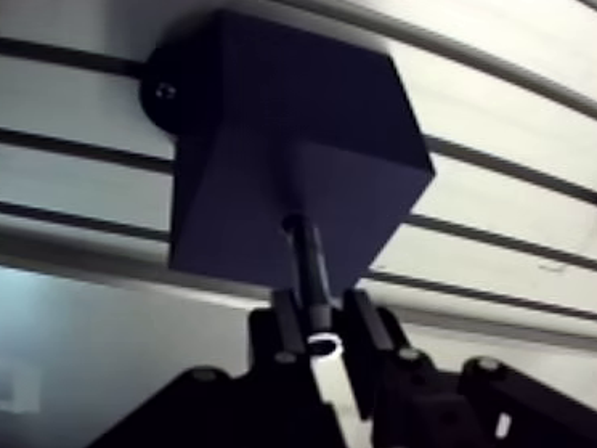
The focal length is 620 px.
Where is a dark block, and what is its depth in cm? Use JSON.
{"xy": [302, 138], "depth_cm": 18.5}
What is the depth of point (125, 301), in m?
0.350
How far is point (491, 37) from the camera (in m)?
0.224
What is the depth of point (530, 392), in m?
0.119
